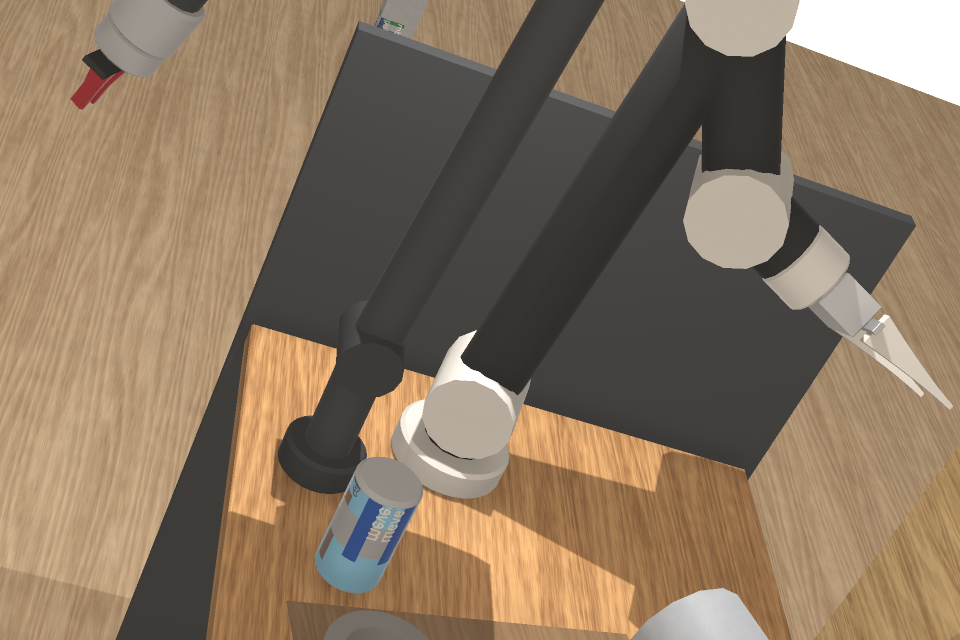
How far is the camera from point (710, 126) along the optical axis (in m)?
1.420

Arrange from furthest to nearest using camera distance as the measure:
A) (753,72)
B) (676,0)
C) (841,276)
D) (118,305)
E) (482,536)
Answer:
1. (676,0)
2. (118,305)
3. (482,536)
4. (841,276)
5. (753,72)

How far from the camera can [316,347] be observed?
1.757 m

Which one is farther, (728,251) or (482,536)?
(482,536)

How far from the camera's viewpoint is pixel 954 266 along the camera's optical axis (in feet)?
15.961

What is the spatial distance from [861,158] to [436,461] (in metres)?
3.949

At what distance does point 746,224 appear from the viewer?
1.433 metres

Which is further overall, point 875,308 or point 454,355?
point 454,355

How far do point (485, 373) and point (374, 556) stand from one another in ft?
0.781

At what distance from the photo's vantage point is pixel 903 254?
4.784 m

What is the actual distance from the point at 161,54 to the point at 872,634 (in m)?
1.801

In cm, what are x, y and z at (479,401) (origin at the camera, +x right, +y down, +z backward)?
(-0.1, 8.2, -158.1)

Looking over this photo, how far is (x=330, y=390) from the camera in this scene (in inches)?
60.09

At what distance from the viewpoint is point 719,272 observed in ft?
5.686

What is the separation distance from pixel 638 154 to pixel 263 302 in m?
0.502

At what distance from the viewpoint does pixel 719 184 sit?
1420mm

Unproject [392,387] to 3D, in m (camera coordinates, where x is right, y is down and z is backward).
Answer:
(-0.083, 0.064, -1.498)
